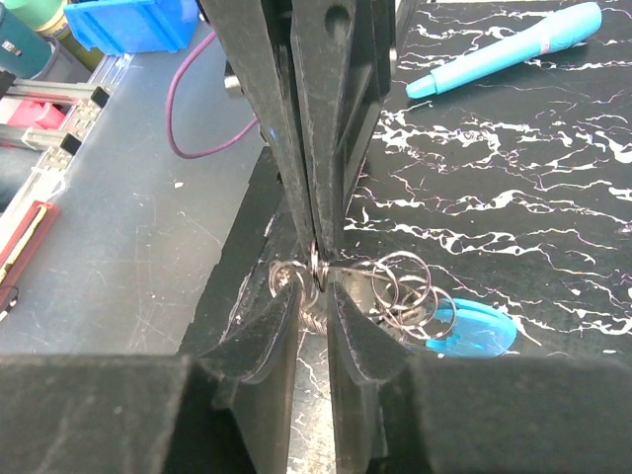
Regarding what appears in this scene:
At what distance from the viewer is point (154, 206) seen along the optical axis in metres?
0.590

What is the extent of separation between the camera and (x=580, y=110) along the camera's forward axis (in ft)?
1.488

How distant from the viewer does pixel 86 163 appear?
26.81 inches

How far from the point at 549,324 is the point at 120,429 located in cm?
43.0

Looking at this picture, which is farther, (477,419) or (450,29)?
(450,29)

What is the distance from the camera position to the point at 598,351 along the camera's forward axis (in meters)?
0.357

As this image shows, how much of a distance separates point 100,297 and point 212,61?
442 mm

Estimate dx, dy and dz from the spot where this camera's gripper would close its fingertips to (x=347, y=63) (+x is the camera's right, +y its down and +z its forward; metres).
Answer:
(0.011, -0.075, -0.029)

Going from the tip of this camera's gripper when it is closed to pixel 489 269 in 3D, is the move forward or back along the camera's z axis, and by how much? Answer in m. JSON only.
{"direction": "forward", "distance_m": 0.265}

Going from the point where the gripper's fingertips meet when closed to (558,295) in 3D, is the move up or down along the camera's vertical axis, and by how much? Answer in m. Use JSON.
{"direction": "down", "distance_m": 0.035}

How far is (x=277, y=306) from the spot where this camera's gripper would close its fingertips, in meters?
0.036

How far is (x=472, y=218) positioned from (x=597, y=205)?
12.6 cm

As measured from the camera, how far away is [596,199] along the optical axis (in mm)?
409

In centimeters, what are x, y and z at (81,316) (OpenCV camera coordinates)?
(-33.6, 10.8, 54.8)

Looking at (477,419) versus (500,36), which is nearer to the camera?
(477,419)

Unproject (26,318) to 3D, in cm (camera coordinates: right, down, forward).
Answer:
(-43.9, 11.7, 57.8)

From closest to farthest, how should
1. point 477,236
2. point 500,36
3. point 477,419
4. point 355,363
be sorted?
point 477,419, point 355,363, point 477,236, point 500,36

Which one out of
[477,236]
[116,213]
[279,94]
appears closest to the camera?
[279,94]

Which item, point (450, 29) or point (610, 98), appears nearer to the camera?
point (610, 98)

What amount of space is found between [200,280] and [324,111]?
1.407 feet

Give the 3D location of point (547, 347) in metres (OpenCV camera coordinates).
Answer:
(0.223, 0.102, 0.370)

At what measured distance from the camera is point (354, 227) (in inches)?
18.84

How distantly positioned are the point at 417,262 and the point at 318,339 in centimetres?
14.1

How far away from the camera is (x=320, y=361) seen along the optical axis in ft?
1.401

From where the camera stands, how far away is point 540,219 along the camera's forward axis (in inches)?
16.47

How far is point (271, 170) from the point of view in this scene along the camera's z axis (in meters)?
0.550

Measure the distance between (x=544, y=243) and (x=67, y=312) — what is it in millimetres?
631
